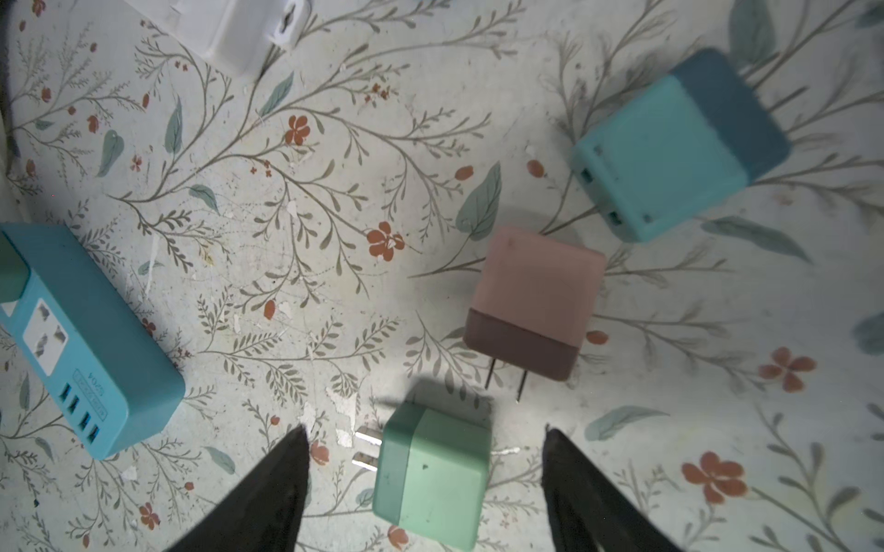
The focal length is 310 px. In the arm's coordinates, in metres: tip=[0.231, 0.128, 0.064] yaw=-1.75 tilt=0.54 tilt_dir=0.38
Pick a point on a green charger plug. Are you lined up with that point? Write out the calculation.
Green charger plug: pixel (436, 472)
Spot straight below the gripper: (458, 380)
Offset right in the image ≈ -0.004 m
Offset up in the image ≈ -0.027 m
Image right, in the arm's axes = (cos(yaw), sin(yaw)) = (cos(-1.75), sin(-1.75)) = (-0.178, -0.984)
Image up, in the arm's axes = (-sin(yaw), cos(yaw)) = (0.984, -0.178)
Move = offset right · image right + offset up · image up = -0.004 · (-0.178, -0.984) + (-0.027) · (0.984, -0.178) = (-0.026, 0.009) m
Goal = tip + move = (0.231, 0.128) + (-0.026, 0.009) = (0.205, 0.137) m
Distance to move = √((-0.026)² + 0.009²) = 0.028 m
Lined up (within 0.02 m)? 0.028 ≥ 0.02, so no
